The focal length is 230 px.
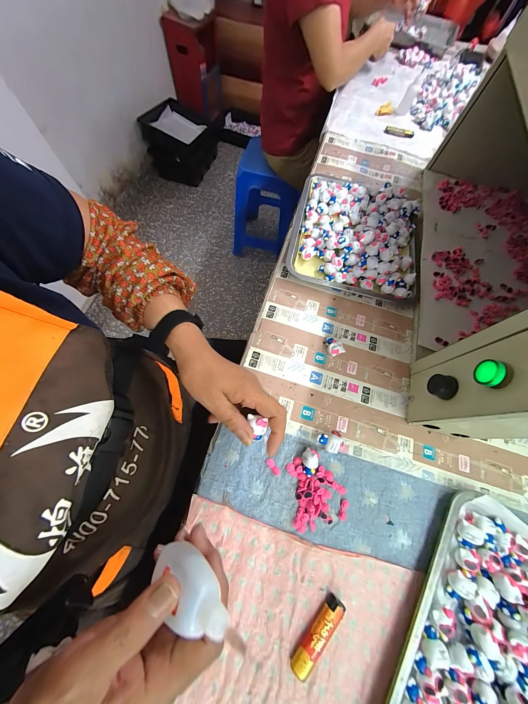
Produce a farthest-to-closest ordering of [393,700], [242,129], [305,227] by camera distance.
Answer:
1. [242,129]
2. [305,227]
3. [393,700]

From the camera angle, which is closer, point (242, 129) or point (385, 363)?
point (385, 363)

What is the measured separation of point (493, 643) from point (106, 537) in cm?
45.5

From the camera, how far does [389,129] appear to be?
2.250ft

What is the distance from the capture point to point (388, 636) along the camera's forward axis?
0.269m

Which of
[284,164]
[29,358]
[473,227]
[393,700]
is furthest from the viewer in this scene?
[284,164]

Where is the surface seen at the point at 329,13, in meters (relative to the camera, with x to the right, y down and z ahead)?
(0.168, -0.874, 0.587)

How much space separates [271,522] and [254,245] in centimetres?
129.2

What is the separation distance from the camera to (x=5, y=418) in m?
0.170

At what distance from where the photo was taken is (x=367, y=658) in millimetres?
260

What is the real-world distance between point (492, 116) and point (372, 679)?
37.81 inches

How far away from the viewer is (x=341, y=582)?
28.2cm

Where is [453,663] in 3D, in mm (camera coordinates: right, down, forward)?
(207, 339, 247)

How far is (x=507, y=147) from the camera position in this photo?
498 mm

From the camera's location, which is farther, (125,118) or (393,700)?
(125,118)

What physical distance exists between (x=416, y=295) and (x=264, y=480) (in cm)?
42.8

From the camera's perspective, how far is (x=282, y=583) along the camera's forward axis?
28.1cm

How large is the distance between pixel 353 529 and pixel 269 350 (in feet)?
0.913

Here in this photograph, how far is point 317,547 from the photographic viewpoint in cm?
29.3

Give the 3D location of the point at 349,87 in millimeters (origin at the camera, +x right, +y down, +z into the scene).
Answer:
(298, -926, 794)

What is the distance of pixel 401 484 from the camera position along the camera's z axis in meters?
0.327

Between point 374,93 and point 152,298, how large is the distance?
3.649ft

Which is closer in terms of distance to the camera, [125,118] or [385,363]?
[385,363]
